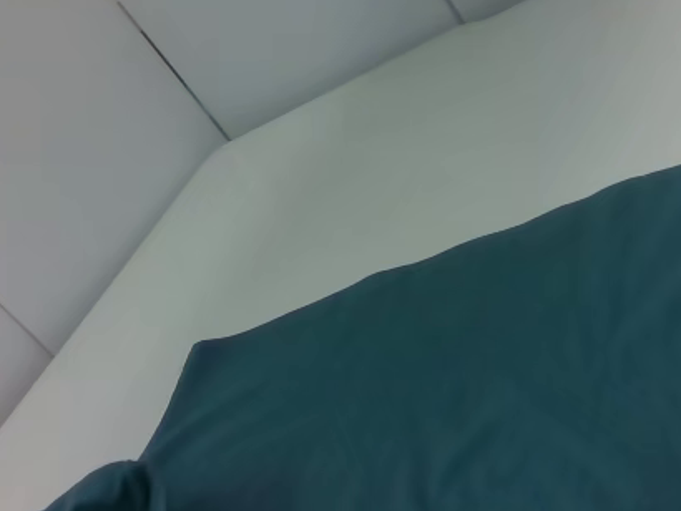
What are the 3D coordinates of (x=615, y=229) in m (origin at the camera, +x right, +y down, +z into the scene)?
(0.152, -0.014, 0.559)

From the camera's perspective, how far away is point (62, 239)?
42.72 inches

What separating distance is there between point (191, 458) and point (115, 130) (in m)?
0.598

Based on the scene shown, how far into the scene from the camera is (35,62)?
3.596 ft

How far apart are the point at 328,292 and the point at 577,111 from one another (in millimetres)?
220

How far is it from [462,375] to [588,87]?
0.961 ft

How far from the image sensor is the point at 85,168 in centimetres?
112.3

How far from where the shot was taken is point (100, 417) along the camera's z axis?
832mm

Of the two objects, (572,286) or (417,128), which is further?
(417,128)

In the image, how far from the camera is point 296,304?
0.758 m

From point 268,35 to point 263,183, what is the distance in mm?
203

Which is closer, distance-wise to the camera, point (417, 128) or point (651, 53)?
point (651, 53)

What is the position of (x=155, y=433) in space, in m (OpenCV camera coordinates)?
(-0.131, 0.127, 0.715)

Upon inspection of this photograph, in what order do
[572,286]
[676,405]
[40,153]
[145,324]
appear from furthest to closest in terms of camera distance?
[40,153]
[145,324]
[572,286]
[676,405]

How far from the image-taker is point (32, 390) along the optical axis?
3.265ft

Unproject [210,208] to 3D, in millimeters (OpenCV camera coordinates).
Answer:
(-141, -51, 1088)

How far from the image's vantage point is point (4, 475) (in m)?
0.869

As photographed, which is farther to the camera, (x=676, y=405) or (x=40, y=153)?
(x=40, y=153)

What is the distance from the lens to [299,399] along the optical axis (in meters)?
0.631

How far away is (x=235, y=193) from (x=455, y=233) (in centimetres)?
43.8

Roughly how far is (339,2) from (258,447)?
60.5 cm

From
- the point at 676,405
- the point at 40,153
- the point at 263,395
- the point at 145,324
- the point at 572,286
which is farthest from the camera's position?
the point at 40,153

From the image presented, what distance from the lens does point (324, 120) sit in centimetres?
107.3
